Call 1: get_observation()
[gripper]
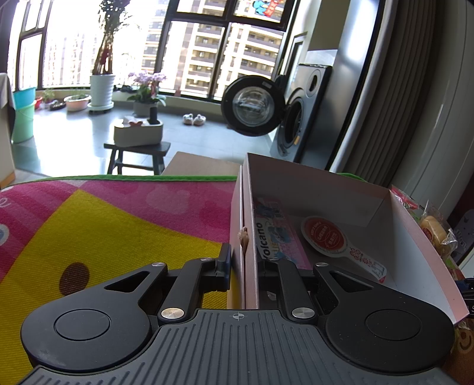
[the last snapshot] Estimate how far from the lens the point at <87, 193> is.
roughly 0.189 meters
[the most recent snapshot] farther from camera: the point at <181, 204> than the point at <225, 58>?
no
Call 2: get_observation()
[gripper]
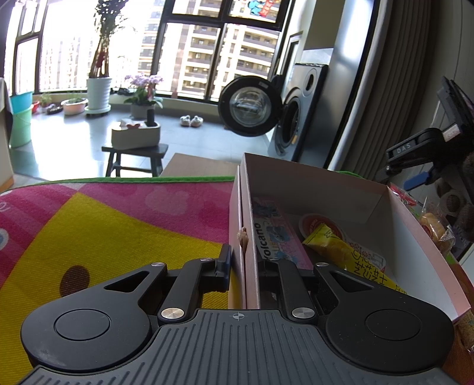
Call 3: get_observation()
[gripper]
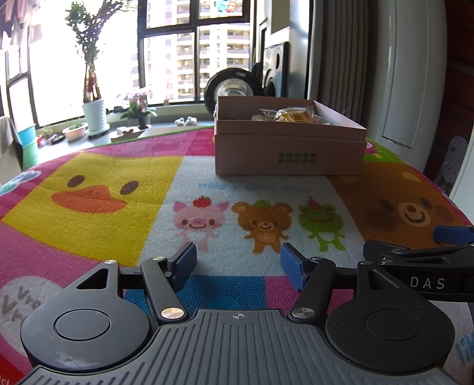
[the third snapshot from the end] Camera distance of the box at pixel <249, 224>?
roughly 0.127 meters
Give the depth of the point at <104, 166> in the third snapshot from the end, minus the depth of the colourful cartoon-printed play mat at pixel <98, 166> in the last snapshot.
0.924 meters
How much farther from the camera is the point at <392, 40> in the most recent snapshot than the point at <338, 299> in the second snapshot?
0.465 meters
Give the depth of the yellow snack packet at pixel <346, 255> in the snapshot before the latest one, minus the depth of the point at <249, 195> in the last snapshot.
-0.061 meters
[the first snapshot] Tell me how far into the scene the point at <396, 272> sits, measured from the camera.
roughly 0.194 meters
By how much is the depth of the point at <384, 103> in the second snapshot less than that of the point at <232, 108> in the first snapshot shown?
0.966 meters
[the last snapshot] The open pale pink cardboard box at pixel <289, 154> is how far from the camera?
roughly 0.255 meters
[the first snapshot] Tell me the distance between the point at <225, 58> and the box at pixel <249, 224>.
roughly 2.499 meters
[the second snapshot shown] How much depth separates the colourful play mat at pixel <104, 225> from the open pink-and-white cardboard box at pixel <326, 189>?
roughly 0.066 meters
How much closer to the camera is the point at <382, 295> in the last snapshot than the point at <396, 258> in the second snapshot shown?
0.134 meters
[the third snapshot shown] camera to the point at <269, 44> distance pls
roughly 1.575 meters
